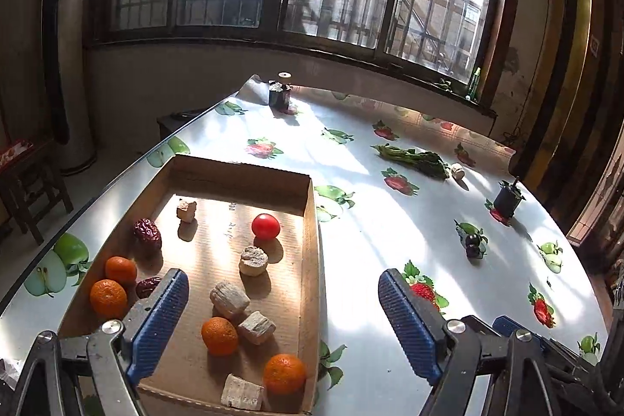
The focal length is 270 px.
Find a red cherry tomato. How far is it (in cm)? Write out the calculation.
Pixel: (264, 225)
Edge pixels: (251, 226), (279, 226)
Span in pixels = 279 - 251 = 28 px
Physical span ≈ 3.1 cm
Depth = focal length × physical span / span in pixels = 270 × 3.1 / 28 = 29.9 cm
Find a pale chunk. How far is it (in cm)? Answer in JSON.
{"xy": [255, 329], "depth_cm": 19.4}
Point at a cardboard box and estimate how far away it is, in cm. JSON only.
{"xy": [231, 194], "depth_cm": 35.9}
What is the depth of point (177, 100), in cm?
146.2
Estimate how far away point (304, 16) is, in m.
1.20
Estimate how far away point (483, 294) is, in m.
0.27
